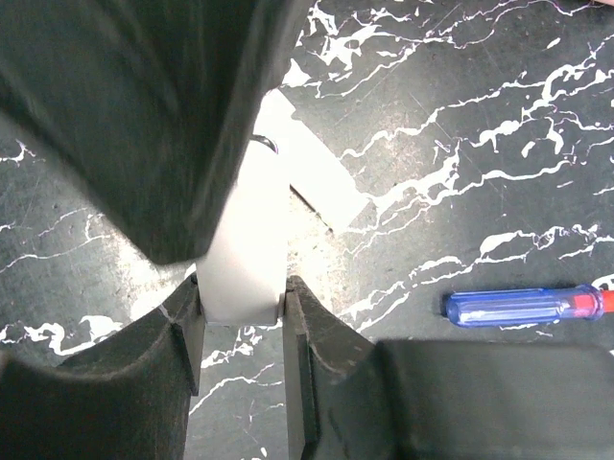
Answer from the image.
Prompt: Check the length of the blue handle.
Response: approximately 9.9 cm

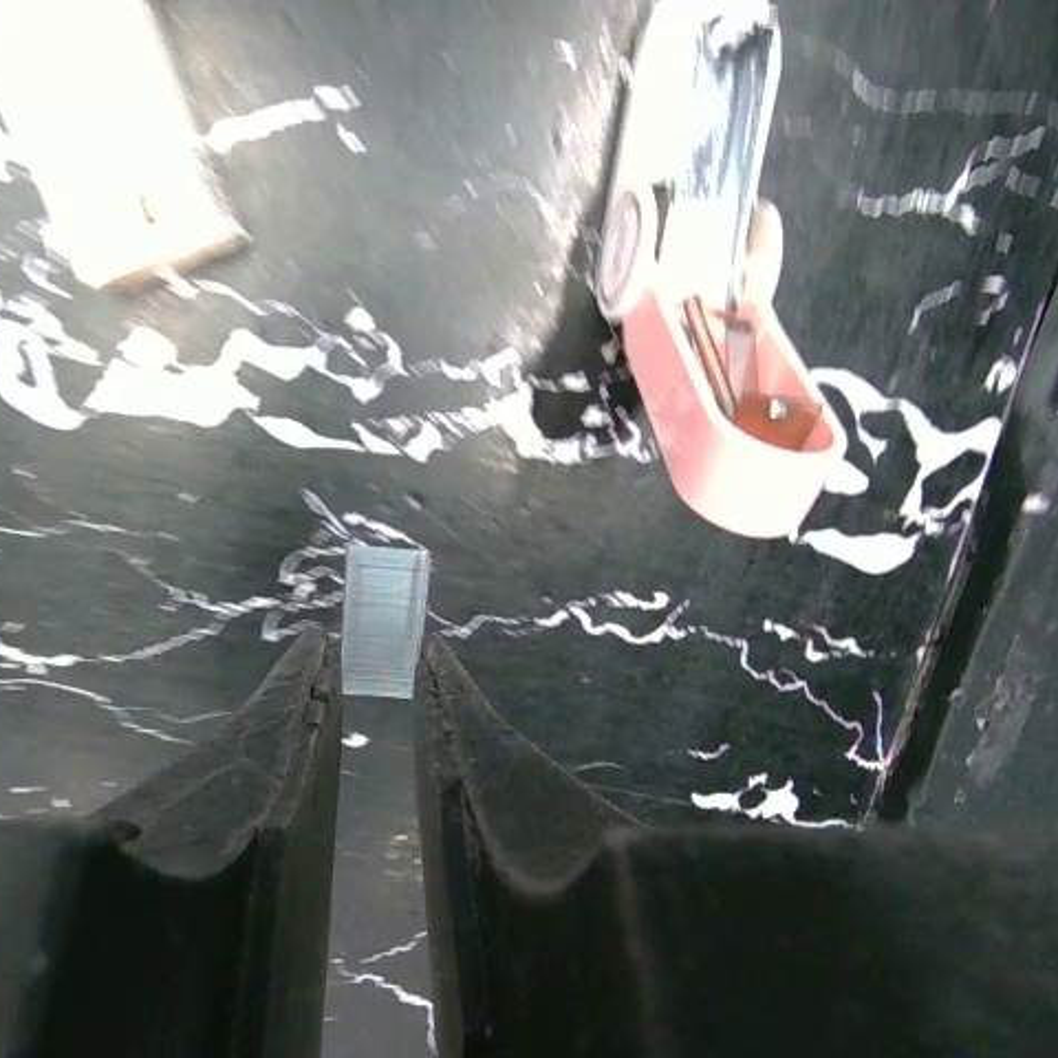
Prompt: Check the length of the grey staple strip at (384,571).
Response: approximately 2.5 cm

